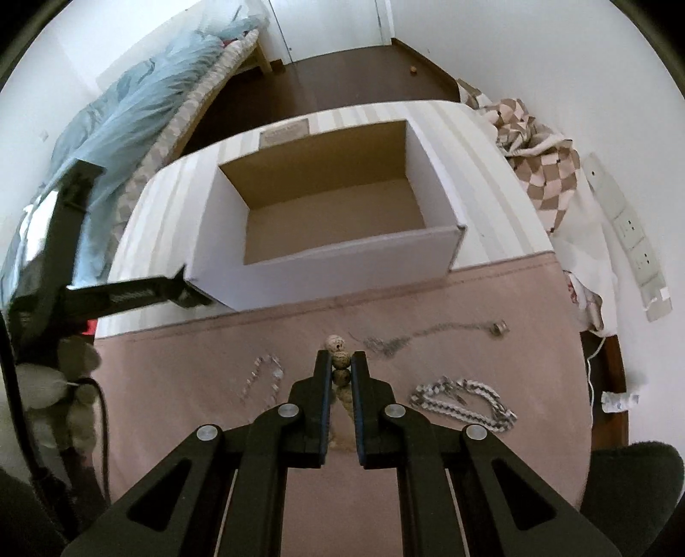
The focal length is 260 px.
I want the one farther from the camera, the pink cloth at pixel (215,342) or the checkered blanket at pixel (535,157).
The checkered blanket.
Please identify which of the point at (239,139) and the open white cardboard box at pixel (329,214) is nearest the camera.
The open white cardboard box at pixel (329,214).
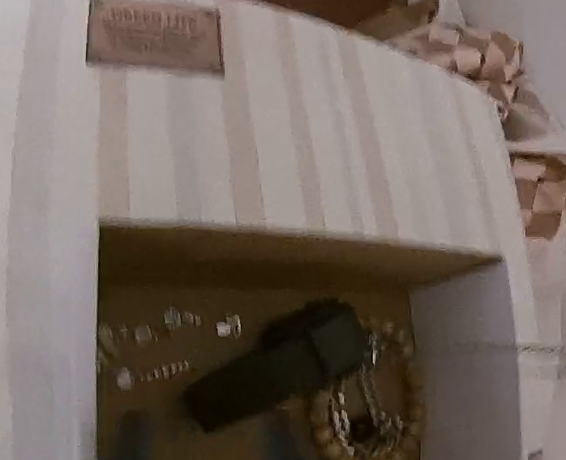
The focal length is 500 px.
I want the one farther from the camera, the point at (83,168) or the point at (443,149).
The point at (443,149).
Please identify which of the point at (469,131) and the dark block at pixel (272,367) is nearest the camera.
The dark block at pixel (272,367).
